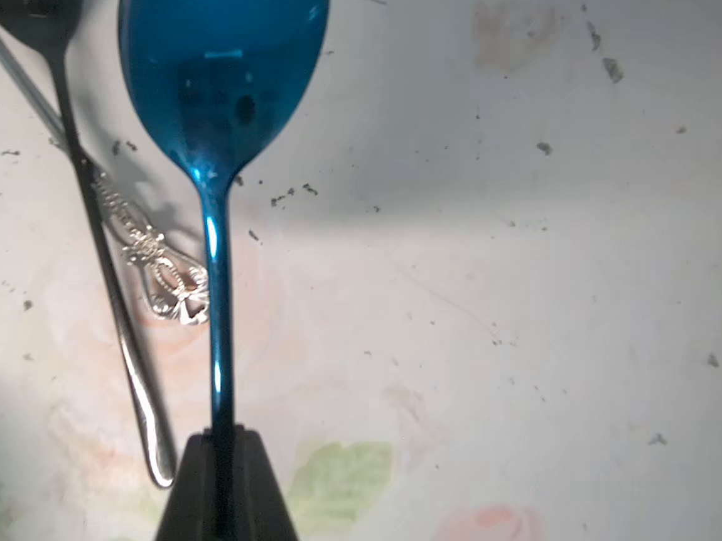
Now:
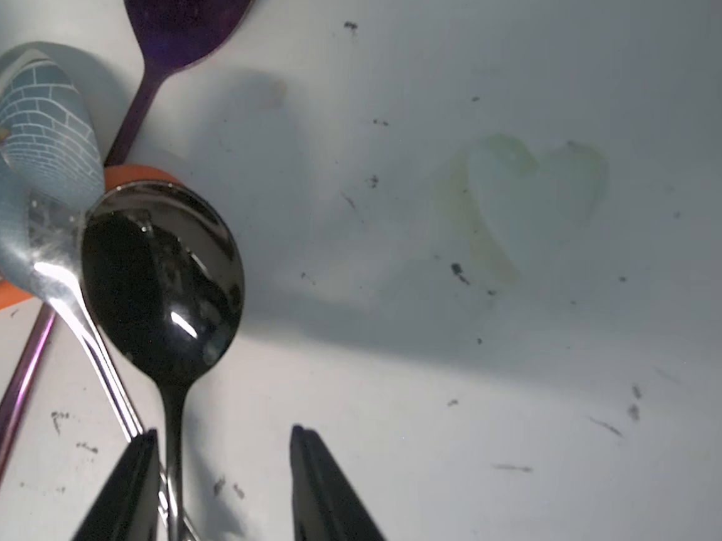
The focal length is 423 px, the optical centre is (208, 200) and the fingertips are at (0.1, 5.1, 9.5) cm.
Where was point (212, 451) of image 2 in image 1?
[106, 119]
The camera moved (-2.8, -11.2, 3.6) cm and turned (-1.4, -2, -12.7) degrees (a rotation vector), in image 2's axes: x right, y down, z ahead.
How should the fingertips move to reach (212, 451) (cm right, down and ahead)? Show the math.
Match in image 1: (106, 119)
Lens distortion: small
Without the rotation = (106, 119) rotated by (1.4, 2, 12.7) degrees = (142, 90)
Disparity in y = 90 - 451 = -361 px
Pixels from centre = 90 - 200 = -110 px
Depth = (focal length · move down - pixels from centre · move ahead) / disparity = (423 · (-11.2) - (-110) · 3.6) / (-361) = (-4737.6 - (-396)) / (-361) = -4341.6 / (-361) = 12.0 cm
Right of the camera ≈ 0.1 cm
Down from the camera ≈ 6.6 cm
From the fingertips = (right, down, depth) - fingertips = (0.1, 6.6, 12.0) - (0.1, 5.1, 9.5) = (0.0, 1.5, 2.5) cm
Would the fingertips close on that exact spot? no
